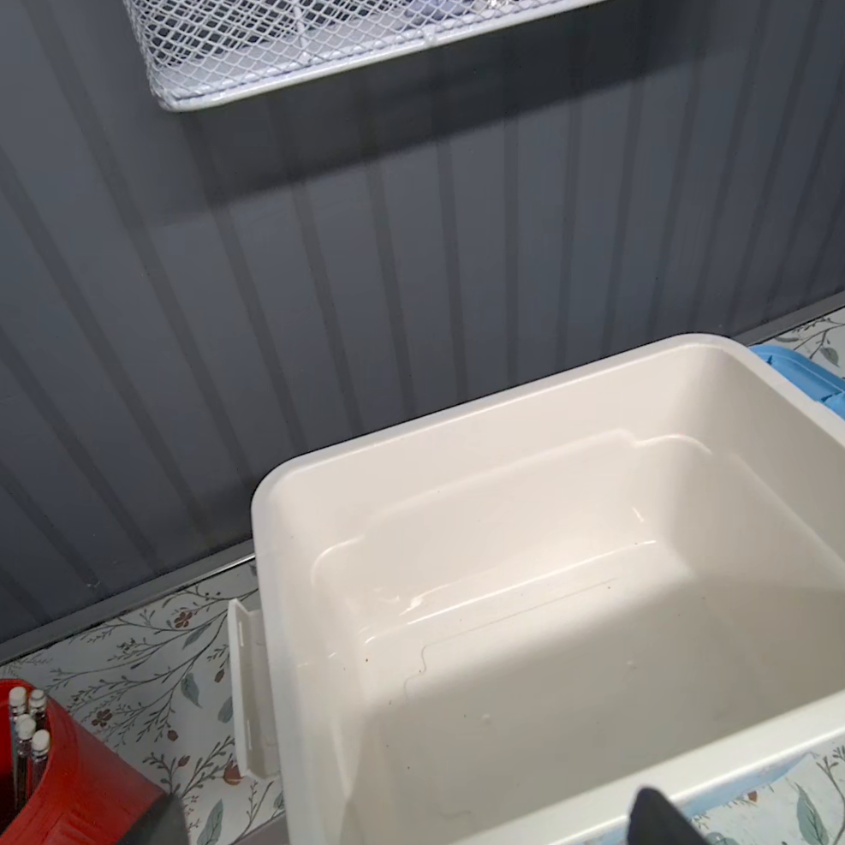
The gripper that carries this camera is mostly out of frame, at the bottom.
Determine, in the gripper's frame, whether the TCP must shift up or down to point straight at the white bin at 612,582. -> Move down.
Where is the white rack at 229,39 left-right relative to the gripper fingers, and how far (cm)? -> From here, 7.3 cm left.
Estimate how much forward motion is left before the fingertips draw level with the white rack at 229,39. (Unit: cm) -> Still 24.9 cm.
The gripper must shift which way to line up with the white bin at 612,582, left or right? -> Going by the photo, right.
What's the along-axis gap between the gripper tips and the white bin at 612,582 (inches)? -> 12.7 in.
